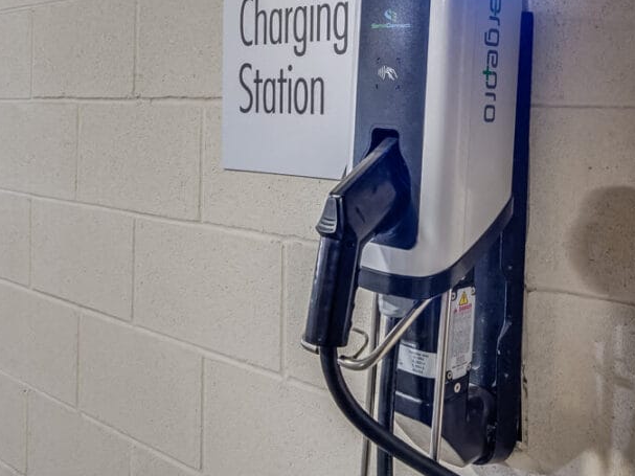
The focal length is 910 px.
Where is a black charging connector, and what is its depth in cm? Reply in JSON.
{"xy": [349, 234], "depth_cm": 79.5}
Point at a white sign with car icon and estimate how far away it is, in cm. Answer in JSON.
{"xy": [292, 16], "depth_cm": 121.6}
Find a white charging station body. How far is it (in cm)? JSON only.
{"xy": [450, 37], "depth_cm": 83.2}
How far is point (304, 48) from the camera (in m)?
1.199
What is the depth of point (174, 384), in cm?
142.2
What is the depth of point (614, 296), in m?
0.929
